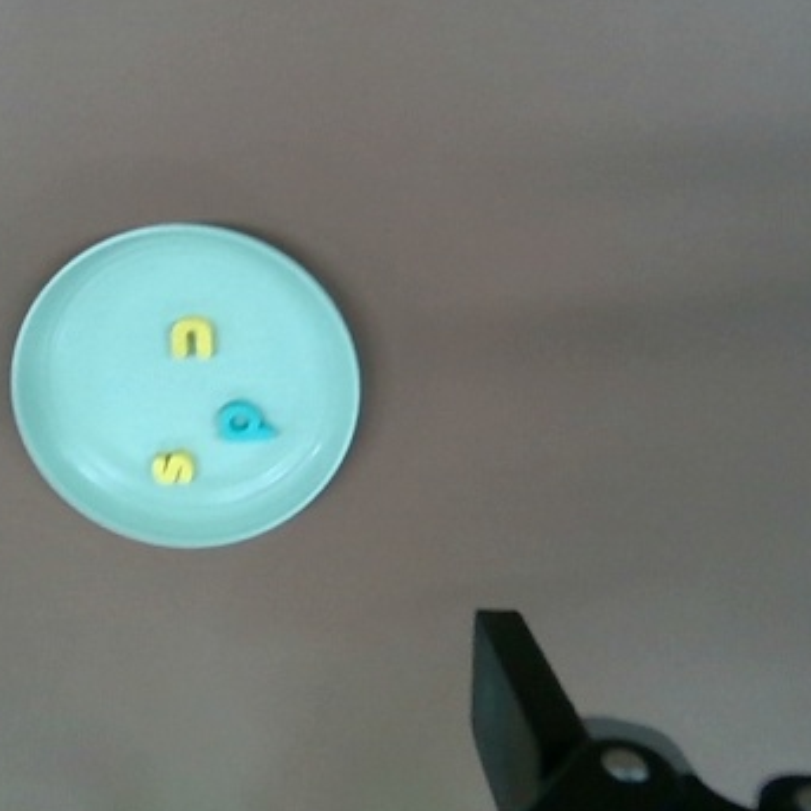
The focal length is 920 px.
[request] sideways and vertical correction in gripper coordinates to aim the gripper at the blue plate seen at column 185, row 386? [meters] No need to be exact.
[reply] Left 0.04 metres / down 0.04 metres
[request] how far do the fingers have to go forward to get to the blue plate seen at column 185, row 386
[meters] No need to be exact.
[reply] 0.38 metres
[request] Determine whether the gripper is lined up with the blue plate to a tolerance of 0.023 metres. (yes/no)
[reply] No
